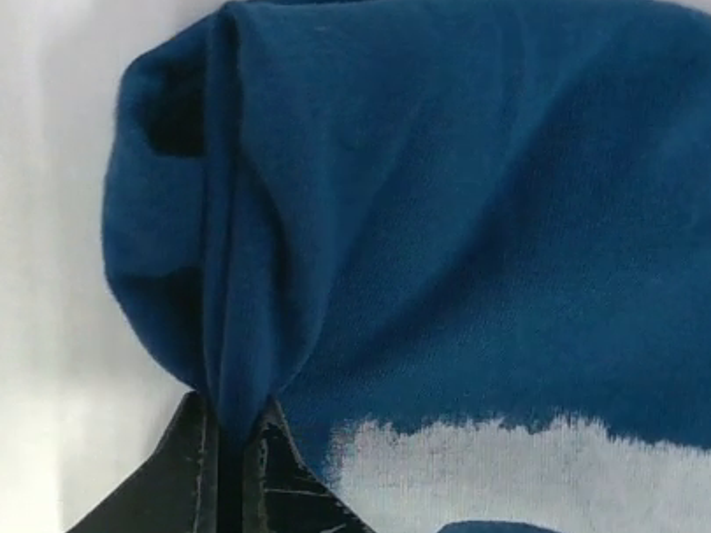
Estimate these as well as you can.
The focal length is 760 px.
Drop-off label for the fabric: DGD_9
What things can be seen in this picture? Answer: A blue piece of fabric with a whitish patch, dark gripper fingers and a pale surface are in view.
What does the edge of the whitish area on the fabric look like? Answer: Jagged and uneven
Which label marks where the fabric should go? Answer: The fabric should go to DGD_9.
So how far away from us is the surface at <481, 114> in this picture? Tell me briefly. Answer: Somewhere near 14.0 cm.
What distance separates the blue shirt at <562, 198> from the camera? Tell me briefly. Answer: Approximately 15.0 cm.
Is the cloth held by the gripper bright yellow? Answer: No, the cloth in the gripper is blue.
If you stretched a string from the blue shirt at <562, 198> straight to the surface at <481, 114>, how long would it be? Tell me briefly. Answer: 2.4 cm or so.
